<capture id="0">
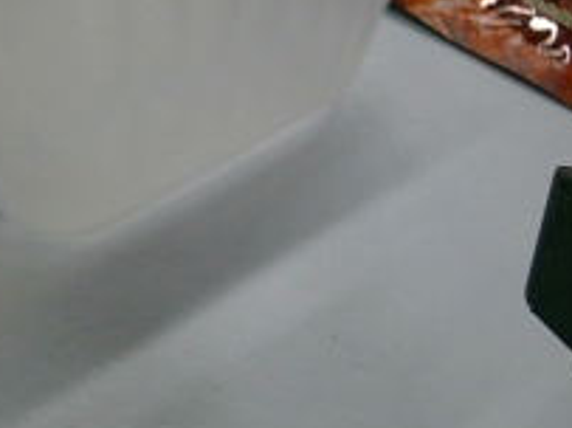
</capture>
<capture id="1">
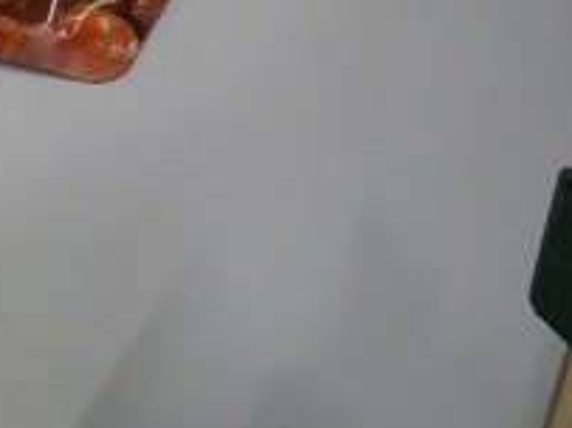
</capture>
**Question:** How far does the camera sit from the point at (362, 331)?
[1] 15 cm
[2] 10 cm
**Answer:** [1] 15 cm

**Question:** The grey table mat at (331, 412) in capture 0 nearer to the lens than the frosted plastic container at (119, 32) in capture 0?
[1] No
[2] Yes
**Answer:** [1] No

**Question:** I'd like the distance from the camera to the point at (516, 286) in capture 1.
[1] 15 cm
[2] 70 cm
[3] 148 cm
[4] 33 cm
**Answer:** [1] 15 cm

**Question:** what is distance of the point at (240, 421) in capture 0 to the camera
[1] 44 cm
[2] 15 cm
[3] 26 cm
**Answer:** [2] 15 cm

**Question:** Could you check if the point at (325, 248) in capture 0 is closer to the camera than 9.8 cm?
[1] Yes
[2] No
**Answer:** [2] No

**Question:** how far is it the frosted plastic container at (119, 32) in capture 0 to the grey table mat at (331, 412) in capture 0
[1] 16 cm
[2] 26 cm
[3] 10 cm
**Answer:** [3] 10 cm

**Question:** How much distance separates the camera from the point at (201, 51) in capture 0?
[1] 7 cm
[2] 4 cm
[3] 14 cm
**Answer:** [3] 14 cm

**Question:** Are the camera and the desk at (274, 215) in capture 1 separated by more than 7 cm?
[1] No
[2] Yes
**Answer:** [2] Yes

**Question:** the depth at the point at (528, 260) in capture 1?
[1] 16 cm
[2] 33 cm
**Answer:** [1] 16 cm

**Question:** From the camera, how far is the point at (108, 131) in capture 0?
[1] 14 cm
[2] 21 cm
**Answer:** [1] 14 cm

